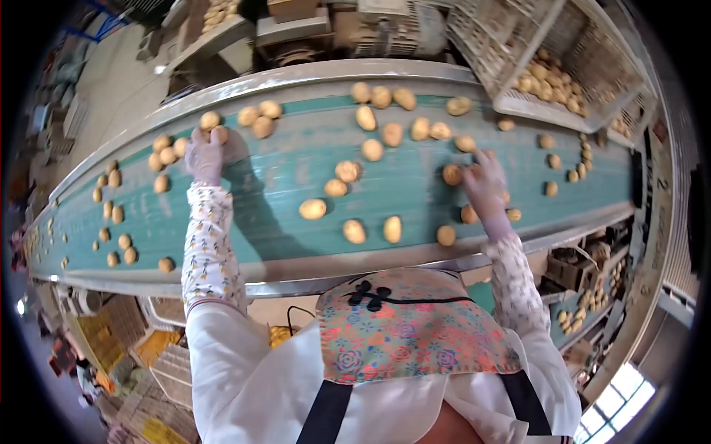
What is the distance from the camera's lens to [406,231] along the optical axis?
0.52m

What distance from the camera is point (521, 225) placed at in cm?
56.0

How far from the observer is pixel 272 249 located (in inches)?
19.73

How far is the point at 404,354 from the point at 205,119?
562 mm

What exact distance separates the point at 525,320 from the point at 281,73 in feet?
2.15

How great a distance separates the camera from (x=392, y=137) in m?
0.45

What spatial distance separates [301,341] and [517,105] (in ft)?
1.95

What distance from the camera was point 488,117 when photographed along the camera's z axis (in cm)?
48.7

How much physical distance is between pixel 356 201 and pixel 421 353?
357 mm

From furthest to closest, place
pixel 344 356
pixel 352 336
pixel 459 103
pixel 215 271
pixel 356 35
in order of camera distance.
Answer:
pixel 459 103, pixel 356 35, pixel 215 271, pixel 352 336, pixel 344 356

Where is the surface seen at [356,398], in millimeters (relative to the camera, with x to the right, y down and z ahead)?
(0, 163, 166)

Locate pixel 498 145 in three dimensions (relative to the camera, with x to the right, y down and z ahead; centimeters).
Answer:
(38.3, -20.7, 50.7)

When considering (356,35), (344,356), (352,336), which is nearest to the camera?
(344,356)

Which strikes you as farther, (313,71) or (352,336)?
(313,71)

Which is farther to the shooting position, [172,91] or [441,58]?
[172,91]

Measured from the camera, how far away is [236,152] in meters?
0.45

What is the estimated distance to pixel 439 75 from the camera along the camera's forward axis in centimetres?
41.1

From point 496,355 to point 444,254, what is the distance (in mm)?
348

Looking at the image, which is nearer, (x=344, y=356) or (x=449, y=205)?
(x=344, y=356)

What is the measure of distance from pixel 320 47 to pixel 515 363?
61.8 centimetres

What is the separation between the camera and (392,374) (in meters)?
0.18

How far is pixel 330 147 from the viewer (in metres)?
0.47

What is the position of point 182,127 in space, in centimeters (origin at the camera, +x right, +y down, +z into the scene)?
(-42.0, -22.9, 39.9)
